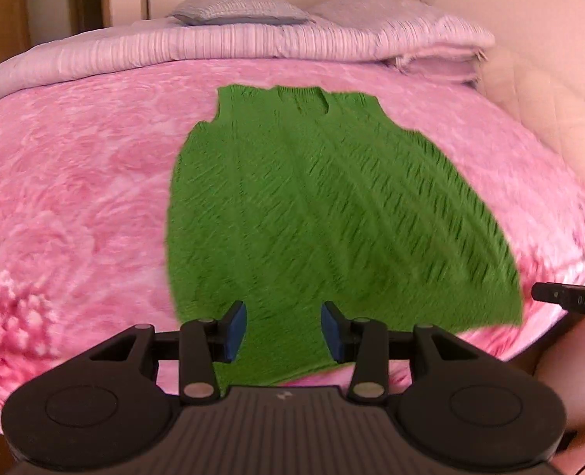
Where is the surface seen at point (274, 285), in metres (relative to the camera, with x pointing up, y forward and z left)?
(-0.038, 0.229, 0.014)

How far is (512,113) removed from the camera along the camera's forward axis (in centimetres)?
76.5

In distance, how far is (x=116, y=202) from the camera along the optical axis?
28.3cm

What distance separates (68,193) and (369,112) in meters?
0.53

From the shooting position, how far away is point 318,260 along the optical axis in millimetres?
248

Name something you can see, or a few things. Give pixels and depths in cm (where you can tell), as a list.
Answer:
- green knitted sleeveless vest (309, 215): 28.2 cm
- pink floral bedspread (76, 207): 27.1 cm
- grey pillow (243, 7): 65.4 cm
- padded wall (553, 68)

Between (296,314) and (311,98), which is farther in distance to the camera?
(311,98)

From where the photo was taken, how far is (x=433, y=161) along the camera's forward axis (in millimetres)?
409

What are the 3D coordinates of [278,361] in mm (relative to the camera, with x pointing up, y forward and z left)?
(-88, 193, 10)

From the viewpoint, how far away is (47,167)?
0.32 meters

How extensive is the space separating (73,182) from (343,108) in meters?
0.47

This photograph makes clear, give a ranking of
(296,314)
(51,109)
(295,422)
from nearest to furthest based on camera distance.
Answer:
(295,422), (296,314), (51,109)

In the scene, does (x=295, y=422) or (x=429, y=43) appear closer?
(x=295, y=422)

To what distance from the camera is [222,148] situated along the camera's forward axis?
358mm

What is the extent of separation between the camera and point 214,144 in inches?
14.42

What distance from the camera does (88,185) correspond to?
0.986 ft

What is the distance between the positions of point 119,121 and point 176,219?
319 mm

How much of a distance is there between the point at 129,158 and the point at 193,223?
0.599 ft
